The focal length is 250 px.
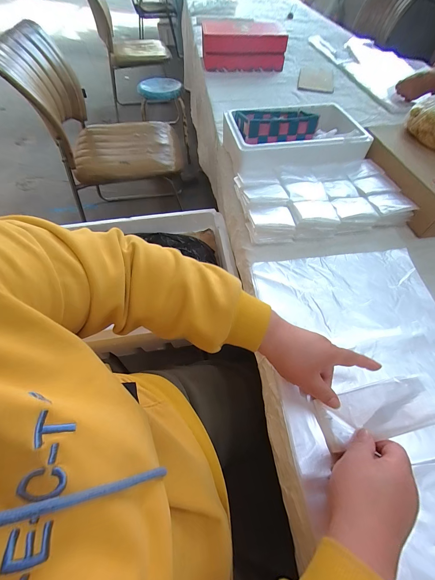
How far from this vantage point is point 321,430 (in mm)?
330

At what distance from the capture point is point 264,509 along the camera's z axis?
1.359ft

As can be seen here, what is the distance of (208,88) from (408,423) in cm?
113.6

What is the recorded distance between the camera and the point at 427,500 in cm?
29.2

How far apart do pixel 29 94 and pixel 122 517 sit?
1.06 meters

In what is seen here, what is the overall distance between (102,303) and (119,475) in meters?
0.15

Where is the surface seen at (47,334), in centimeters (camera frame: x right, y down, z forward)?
(-13.3, 3.5, 19.8)

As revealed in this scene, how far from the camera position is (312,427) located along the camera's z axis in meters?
0.34

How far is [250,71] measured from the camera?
1005 mm

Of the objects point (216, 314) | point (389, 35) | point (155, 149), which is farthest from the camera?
point (389, 35)

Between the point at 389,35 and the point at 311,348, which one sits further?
the point at 389,35

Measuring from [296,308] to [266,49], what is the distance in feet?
3.50

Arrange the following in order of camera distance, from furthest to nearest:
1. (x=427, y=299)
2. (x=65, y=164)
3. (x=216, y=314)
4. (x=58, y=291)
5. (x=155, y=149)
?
(x=155, y=149)
(x=65, y=164)
(x=427, y=299)
(x=216, y=314)
(x=58, y=291)

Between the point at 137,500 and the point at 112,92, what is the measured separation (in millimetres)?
2443

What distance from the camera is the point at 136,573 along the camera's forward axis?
17.3 cm

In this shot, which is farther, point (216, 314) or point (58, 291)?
point (216, 314)

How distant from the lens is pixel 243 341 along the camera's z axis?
0.31 metres

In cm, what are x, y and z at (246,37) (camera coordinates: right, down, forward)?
(10.8, -93.0, 93.2)

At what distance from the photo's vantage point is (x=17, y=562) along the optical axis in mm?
135

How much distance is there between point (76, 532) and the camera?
0.16 metres

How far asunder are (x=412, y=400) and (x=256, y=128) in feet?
1.98

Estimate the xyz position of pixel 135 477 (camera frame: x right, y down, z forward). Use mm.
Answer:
(-62, 141, 190)

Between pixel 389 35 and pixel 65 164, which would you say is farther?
pixel 389 35
